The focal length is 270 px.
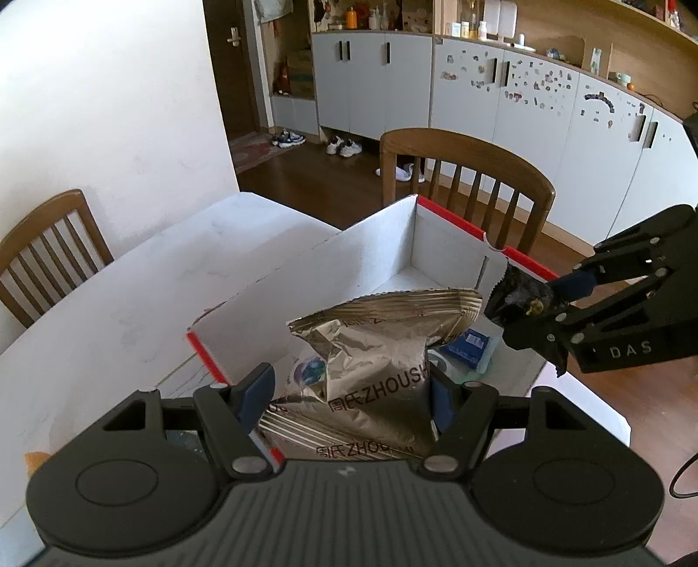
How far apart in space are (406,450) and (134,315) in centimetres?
39.4

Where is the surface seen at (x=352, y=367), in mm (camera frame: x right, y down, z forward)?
(4, 30, 117)

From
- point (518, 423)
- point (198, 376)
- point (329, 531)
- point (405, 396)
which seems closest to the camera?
point (329, 531)

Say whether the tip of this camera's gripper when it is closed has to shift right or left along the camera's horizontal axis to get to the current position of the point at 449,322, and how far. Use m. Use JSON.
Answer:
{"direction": "right", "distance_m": 0.049}

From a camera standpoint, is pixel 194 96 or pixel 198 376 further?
pixel 194 96

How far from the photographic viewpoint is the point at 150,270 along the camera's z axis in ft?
1.19

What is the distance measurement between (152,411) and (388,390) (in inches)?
3.65

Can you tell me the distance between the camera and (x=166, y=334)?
29.4cm

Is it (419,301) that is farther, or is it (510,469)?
(419,301)

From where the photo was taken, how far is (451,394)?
93 millimetres

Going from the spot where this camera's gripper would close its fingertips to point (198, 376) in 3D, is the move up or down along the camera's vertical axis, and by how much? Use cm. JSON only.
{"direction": "down", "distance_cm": 5.0}

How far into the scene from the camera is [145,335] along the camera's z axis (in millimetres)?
293

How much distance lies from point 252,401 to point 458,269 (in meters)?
0.29

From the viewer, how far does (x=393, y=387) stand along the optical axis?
0.11 metres

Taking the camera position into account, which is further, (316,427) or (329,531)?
(316,427)

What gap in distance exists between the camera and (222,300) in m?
0.32

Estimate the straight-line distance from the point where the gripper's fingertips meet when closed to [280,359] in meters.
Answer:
0.17

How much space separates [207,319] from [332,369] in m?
0.13

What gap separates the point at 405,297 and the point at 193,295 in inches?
12.09

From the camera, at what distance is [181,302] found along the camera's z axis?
323mm

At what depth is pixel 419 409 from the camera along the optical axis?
0.11m

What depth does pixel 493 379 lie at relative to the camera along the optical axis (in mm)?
261

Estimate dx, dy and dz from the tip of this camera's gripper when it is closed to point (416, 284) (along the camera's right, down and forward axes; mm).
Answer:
(97, -54, 227)

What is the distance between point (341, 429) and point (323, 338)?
0.04 metres

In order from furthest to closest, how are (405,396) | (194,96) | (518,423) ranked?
(194,96) → (405,396) → (518,423)

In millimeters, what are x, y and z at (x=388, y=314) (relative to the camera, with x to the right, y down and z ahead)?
(21, 7, 126)

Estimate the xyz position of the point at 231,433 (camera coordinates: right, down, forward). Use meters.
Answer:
(-0.032, 0.038, 0.066)
